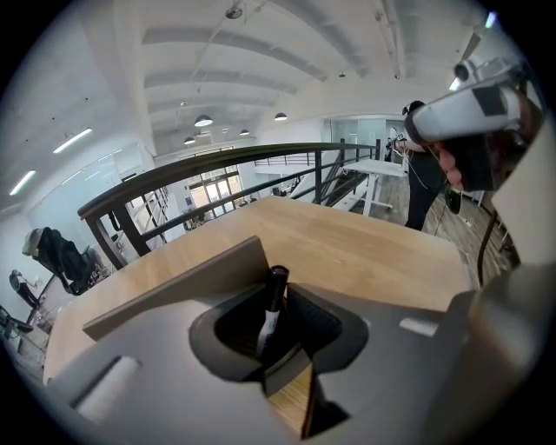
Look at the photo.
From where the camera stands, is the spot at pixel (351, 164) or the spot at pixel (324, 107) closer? spot at pixel (351, 164)
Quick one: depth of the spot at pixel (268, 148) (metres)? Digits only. 0.73
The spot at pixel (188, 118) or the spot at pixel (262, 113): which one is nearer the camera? spot at pixel (188, 118)
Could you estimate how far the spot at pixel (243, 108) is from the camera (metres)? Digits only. 4.25
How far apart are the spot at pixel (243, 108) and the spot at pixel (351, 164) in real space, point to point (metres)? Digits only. 5.45
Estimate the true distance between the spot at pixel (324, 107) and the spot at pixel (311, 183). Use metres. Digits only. 3.43
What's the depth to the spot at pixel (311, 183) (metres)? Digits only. 2.95
